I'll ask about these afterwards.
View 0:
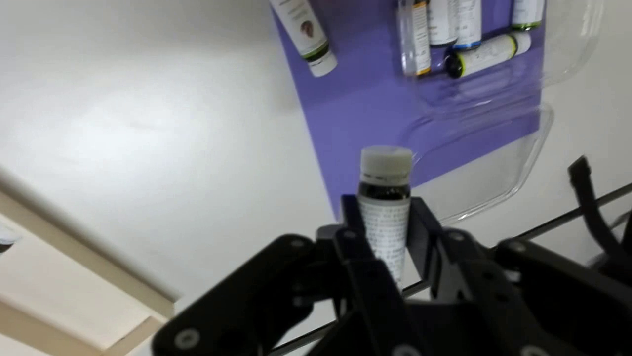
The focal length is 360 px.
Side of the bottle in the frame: right.
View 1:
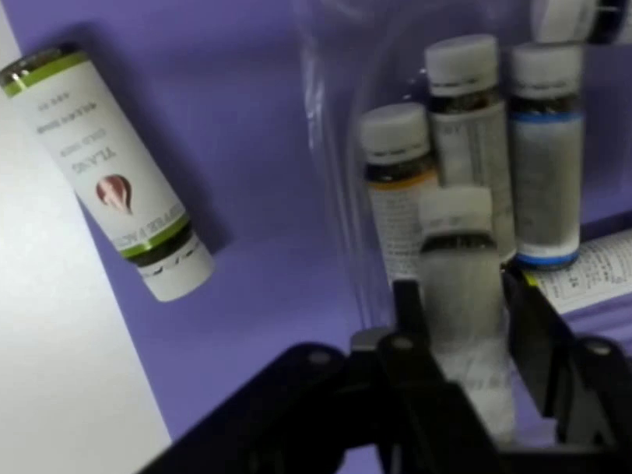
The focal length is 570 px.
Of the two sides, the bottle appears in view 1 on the left.
